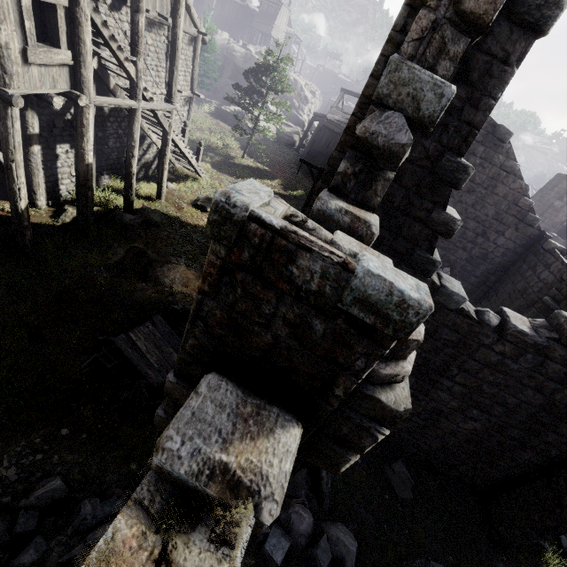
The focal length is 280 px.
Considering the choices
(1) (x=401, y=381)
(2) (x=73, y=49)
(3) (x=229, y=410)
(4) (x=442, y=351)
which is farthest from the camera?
(2) (x=73, y=49)

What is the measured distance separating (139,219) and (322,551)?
1381cm

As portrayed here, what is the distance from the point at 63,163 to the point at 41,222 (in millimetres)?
2688

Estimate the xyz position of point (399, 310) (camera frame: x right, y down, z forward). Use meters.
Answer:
(0.64, 0.15, 1.57)

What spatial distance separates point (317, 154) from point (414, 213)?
26.6m

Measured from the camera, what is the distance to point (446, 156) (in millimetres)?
5523

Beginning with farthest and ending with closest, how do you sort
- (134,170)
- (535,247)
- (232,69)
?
(232,69) → (535,247) → (134,170)

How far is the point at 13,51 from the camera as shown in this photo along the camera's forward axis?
702 centimetres

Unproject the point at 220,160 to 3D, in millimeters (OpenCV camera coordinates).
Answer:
(-5219, -10110, 23359)

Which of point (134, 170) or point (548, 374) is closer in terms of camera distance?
point (548, 374)

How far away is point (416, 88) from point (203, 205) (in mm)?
15168

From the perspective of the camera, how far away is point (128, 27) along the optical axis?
11.7m

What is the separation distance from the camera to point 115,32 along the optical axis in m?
11.3

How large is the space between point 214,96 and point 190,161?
23.1 m

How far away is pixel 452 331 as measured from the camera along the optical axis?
7.21 metres

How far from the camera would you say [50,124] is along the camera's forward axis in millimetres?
10578

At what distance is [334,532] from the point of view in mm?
7242

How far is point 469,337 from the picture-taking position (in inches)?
281

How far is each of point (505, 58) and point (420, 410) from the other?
8.76 meters

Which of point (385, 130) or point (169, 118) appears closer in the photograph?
point (385, 130)

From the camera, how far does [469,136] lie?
533 cm

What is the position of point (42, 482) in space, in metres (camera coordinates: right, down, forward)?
(-5.01, 4.15, 5.91)
